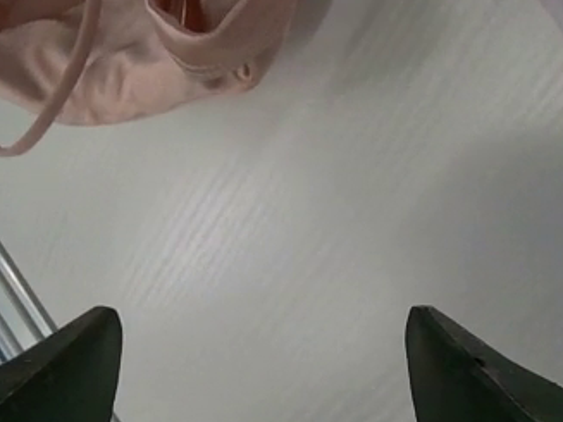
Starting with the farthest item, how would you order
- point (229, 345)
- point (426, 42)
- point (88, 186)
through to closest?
point (88, 186) → point (229, 345) → point (426, 42)

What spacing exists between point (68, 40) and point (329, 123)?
90 millimetres

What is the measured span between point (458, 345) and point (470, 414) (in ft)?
0.05

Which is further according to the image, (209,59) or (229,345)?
(229,345)

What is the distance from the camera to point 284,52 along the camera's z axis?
0.22 metres

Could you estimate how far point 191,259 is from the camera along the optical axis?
273 millimetres

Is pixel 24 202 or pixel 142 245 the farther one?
pixel 24 202

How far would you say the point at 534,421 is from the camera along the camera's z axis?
85mm

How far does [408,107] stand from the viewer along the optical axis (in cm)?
19.2

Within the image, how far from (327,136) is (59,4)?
0.346 ft

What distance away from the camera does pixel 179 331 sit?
291 mm

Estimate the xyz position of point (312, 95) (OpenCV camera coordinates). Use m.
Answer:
(0.010, -0.036, 0.213)

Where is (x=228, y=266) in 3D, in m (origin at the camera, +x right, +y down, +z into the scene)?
(-0.021, 0.021, 0.260)

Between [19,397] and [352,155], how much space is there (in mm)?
138

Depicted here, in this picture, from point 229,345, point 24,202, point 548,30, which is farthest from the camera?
point 24,202

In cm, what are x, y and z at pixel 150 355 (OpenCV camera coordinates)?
(-6.1, 6.7, 31.1)

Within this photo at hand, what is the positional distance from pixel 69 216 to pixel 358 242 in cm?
17.0

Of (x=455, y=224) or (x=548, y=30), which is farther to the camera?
(x=455, y=224)

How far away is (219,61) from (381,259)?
0.08m

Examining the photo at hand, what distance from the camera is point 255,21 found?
170mm

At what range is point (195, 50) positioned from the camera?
0.554ft

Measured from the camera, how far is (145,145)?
0.899ft

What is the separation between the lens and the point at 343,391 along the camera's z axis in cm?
23.6
